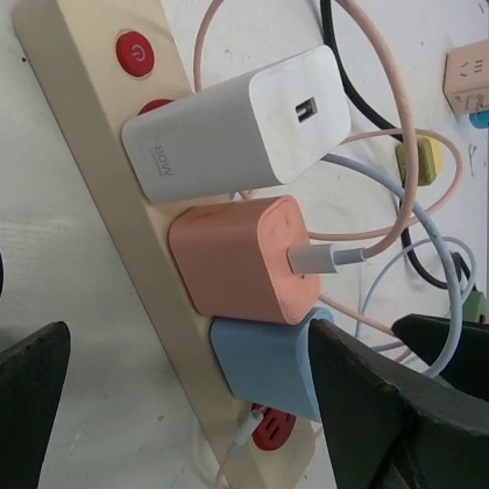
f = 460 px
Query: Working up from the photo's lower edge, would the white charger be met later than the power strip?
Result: No.
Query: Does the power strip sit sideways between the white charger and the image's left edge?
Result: Yes.
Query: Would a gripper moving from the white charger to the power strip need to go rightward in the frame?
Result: No.
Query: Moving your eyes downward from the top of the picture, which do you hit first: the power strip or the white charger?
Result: The power strip.
